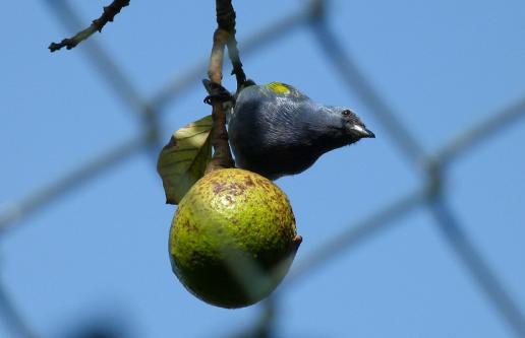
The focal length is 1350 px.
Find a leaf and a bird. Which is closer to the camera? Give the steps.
Leaf: at (185, 158), depth ~ 87.1 cm
Bird: at (286, 129), depth ~ 106.6 cm
Depths: 87.1 < 106.6
Closer: leaf
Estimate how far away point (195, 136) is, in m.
0.883
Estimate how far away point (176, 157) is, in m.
0.871
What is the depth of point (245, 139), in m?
1.022
